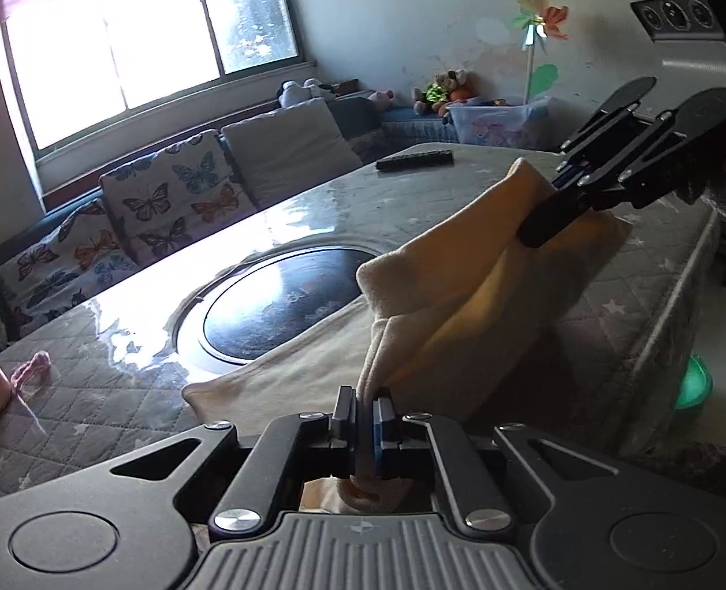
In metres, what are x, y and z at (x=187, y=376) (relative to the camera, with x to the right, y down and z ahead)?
(-0.173, 0.081, 0.395)

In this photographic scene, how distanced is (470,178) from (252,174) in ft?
5.057

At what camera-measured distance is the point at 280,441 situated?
88mm

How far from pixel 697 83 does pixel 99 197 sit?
81.34 inches

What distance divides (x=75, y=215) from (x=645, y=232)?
78.48 inches

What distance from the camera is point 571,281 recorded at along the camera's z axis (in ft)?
0.729

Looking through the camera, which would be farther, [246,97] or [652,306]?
[246,97]

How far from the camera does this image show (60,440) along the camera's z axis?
0.338 meters

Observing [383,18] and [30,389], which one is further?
[383,18]

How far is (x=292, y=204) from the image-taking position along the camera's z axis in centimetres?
80.5

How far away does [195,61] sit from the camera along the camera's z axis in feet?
8.238

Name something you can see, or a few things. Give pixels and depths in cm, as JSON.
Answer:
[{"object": "round black hob", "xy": [279, 308], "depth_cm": 47.7}, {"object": "cream-yellow cloth", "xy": [452, 291], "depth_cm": 18.6}, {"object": "quilted grey table", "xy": [129, 383], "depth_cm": 40.4}, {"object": "remote", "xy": [414, 160], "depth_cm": 85.7}]

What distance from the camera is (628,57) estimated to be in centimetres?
129.8

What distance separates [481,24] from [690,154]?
6.905ft

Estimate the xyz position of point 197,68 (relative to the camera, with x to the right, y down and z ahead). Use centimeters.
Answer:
(-115.8, -157.6, 253.9)

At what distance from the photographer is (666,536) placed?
0.047m

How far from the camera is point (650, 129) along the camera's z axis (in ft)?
0.601

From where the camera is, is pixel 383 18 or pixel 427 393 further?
pixel 383 18
